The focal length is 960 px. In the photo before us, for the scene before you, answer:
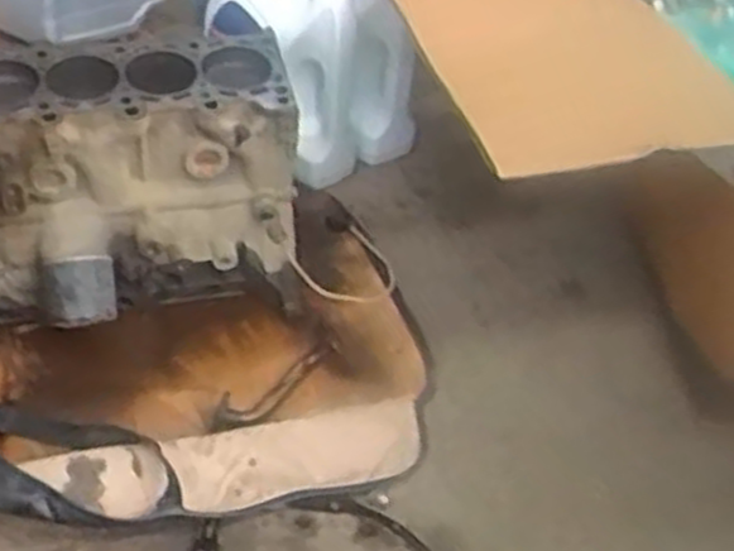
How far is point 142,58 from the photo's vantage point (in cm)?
94.4

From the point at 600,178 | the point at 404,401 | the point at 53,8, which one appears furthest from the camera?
the point at 53,8

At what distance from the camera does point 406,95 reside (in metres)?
1.227

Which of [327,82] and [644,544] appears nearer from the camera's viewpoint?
[644,544]

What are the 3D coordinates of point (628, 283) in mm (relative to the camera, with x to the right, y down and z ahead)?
(289, 9, 1080)

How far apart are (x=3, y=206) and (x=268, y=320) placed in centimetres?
28.6

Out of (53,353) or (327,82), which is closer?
(53,353)

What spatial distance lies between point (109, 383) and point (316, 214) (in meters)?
0.330

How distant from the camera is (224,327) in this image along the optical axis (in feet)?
3.302

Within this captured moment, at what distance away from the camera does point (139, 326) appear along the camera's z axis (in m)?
1.002

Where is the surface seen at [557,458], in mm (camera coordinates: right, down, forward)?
(190, 182, 977)

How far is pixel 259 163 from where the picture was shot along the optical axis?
0.959 metres

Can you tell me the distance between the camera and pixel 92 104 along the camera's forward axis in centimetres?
88.0

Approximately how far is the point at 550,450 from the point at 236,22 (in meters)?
0.604

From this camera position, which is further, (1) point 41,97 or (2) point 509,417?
(2) point 509,417

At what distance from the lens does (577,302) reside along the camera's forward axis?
108.0cm

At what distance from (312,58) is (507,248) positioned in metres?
0.315

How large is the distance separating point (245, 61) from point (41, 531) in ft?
1.583

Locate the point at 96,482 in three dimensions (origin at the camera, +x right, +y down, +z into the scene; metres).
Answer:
(-0.234, 0.178, 0.828)

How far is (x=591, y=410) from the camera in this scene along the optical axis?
1010mm

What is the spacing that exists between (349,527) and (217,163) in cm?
36.8

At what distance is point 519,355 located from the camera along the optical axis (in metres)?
1.052

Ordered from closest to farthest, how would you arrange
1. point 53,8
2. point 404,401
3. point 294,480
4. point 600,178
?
point 294,480 → point 404,401 → point 600,178 → point 53,8
